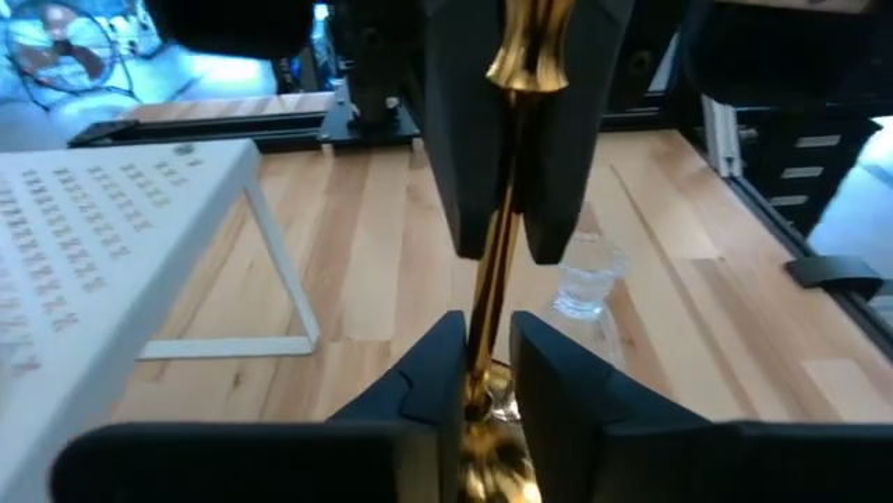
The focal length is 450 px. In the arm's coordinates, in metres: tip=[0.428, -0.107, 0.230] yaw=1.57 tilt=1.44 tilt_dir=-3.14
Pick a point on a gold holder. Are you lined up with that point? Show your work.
Gold holder: at (544, 27)
Spot straight below the gripper: (491, 335)
Offset right in the picture ≈ 0.010 m
Offset up in the picture ≈ 0.000 m
Picture right, in the arm's axes = (cos(yaw), sin(yaw)) = (cos(1.57), sin(1.57)) = (0.001, 1.000)
Picture up, in the arm's axes = (-sin(yaw), cos(yaw)) = (-1.000, 0.001)
Move = offset right × picture right + offset up × picture up = 0.010 × (0.001, 1.000) + 0.000 × (-1.000, 0.001) = (0.000, 0.010) m
New position = tip + move = (0.428, -0.107) + (0.000, 0.010) = (0.428, -0.097) m
Distance to move = √(0.000² + 0.010²) = 0.010 m
Lined up (within 0.02 m)? 0.010 < 0.02, so yes
